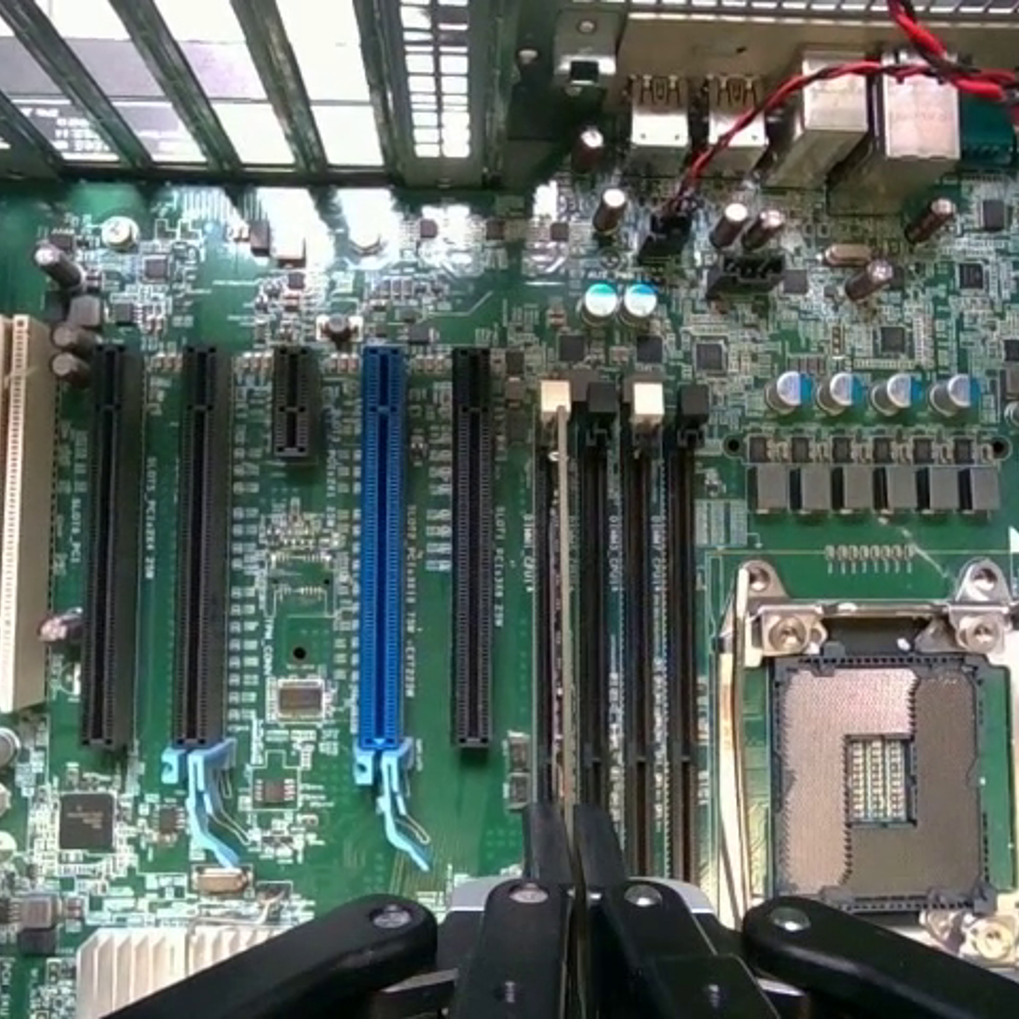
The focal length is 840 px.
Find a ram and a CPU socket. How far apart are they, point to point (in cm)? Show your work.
Ram: at (559, 595), depth ≈ 19.5 cm
CPU socket: at (884, 765), depth ≈ 19.6 cm
Offset across the image ≈ 8.7 cm
Depth offset = 19.6 − 19.5 = 0.1 cm
Distance = √(offset across the image² + depth offset²) = √(8.7² + 0.1²) = 8.7 cm
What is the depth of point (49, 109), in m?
0.173
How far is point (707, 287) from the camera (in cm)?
20.3
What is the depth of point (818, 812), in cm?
19.4
